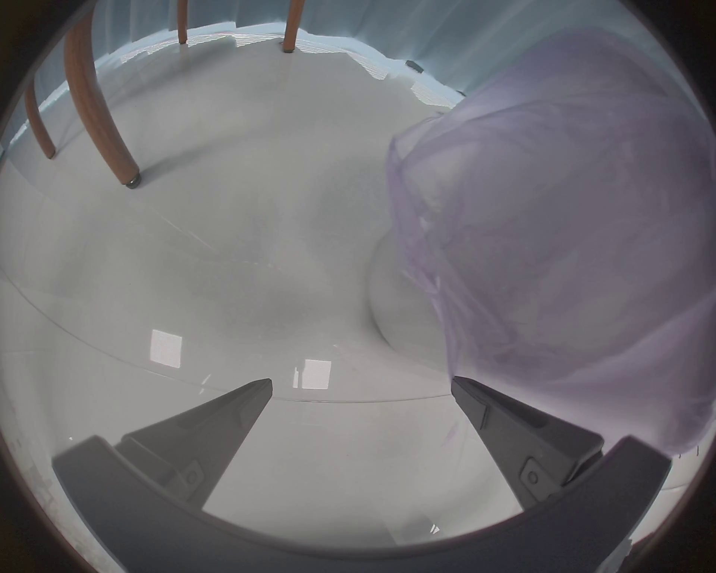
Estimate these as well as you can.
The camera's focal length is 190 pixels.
**Which one is less deep in the scene, the point at (255, 344) or the point at (314, 135)?**
The point at (255, 344).

**Checking: how far is the point at (295, 440) from my camera right now? Roughly is fine.**
Approximately 16 centimetres.

**Of the two, the point at (446, 401) and the point at (335, 393), which is closest to the camera?**
The point at (335, 393).

**Is it the case that the point at (375, 319) is closer to the camera than the point at (185, 296)?**
No.

